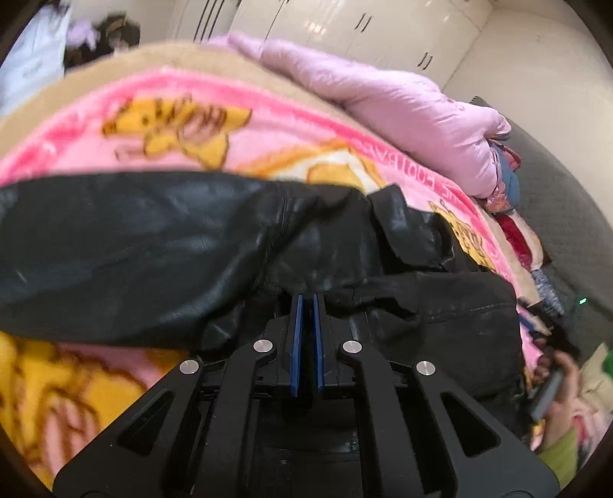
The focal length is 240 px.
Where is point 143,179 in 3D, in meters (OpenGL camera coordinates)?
(-0.146, 0.058, -0.169)

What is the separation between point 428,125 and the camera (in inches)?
23.48

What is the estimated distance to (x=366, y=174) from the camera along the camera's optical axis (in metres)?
0.40

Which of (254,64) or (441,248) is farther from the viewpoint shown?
(254,64)

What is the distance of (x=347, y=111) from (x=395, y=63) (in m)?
1.93

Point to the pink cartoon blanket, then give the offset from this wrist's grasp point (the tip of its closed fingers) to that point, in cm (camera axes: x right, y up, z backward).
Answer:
(267,130), offset (-6.0, 21.6, -21.0)

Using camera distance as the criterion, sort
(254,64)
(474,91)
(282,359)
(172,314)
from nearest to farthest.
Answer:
1. (282,359)
2. (172,314)
3. (254,64)
4. (474,91)

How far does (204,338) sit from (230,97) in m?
0.45

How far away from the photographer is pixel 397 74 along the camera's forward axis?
1.999ft

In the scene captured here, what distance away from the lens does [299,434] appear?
0.11 m

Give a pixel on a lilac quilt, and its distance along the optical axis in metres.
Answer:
[383,100], 0.623 metres

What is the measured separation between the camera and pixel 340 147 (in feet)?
1.37

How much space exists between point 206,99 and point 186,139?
13.6 centimetres

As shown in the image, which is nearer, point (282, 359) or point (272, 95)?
point (282, 359)

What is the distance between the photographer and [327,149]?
392 millimetres

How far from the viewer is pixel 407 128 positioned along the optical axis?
63.9 centimetres

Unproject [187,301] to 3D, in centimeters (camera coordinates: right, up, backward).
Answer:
(-6.6, -3.2, -11.8)

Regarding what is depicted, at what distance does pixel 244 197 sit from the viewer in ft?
0.63

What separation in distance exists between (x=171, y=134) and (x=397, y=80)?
2.295ft

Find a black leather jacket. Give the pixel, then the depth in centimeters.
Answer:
[153, 245], 13.4 centimeters
